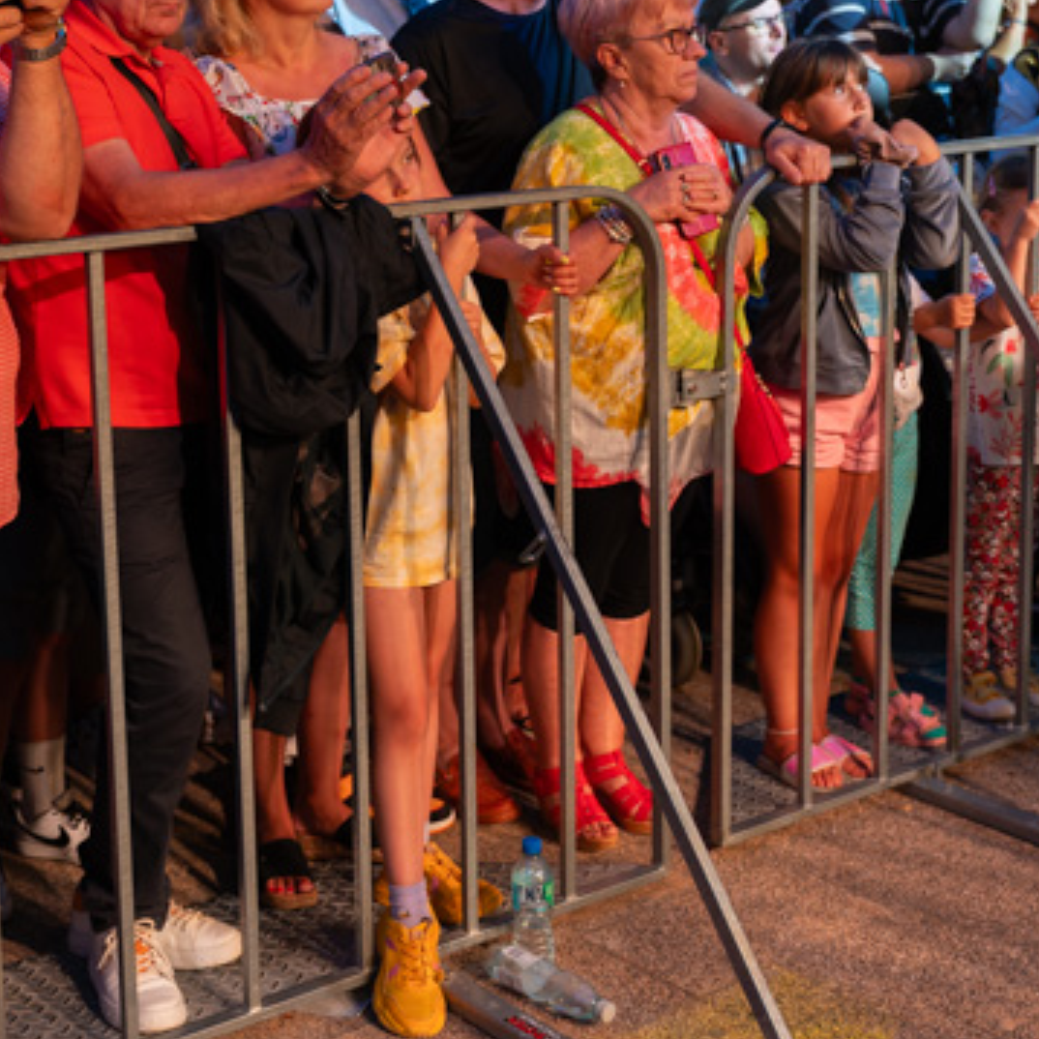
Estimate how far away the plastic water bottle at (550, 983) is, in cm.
399.6
